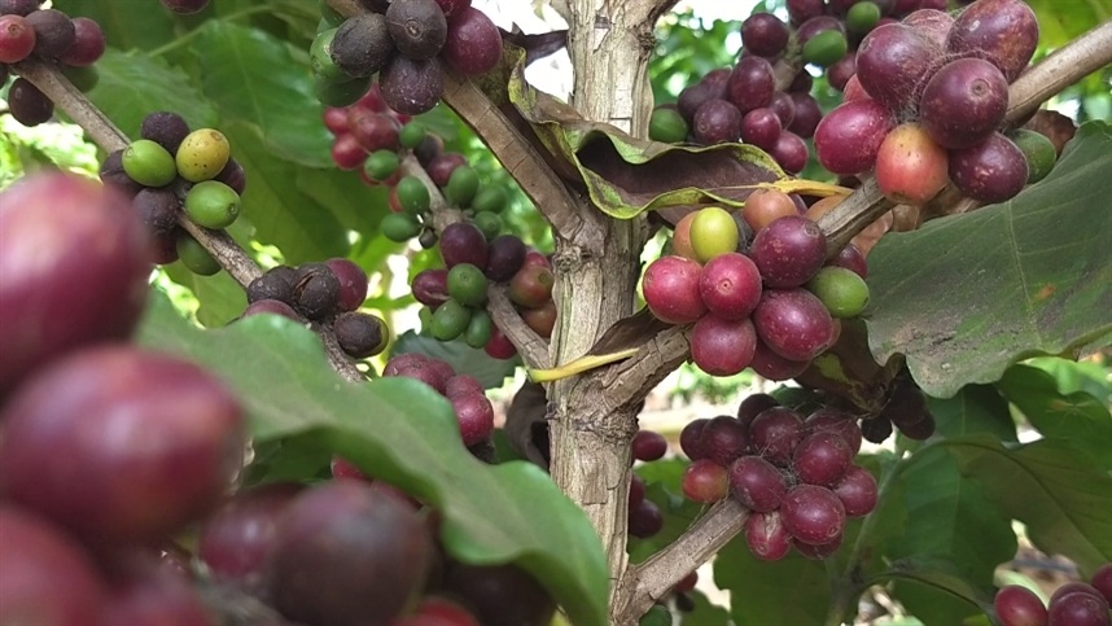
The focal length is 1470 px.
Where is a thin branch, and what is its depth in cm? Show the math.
Pixel: (202, 235)
Edge pixels: (21, 61), (363, 380)
Apparent size = √((363 - 21)² + (380 - 61)²) = 468 px
Physical size ≈ 9.6 cm
Distance = focal length · physical size / apparent size = 1470 · 9.6 / 468 = 30.2 cm
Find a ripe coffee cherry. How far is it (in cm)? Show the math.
Pixel: (963, 103)
Edge pixels: (931, 138), (996, 68)
Apparent size = √((996 - 931)² + (138 - 68)²) = 96 px
Physical size ≈ 1.6 cm
Distance = focal length · physical size / apparent size = 1470 · 1.6 / 96 = 24.5 cm
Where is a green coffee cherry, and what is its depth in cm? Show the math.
Pixel: (840, 290)
Edge pixels: (813, 278), (865, 305)
Apparent size = √((865 - 813)² + (305 - 278)²) = 59 px
Physical size ≈ 1.1 cm
Distance = focal length · physical size / apparent size = 1470 · 1.1 / 59 = 27.4 cm
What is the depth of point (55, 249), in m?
0.169
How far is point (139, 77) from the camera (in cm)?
40.9
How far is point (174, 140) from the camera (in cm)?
29.9
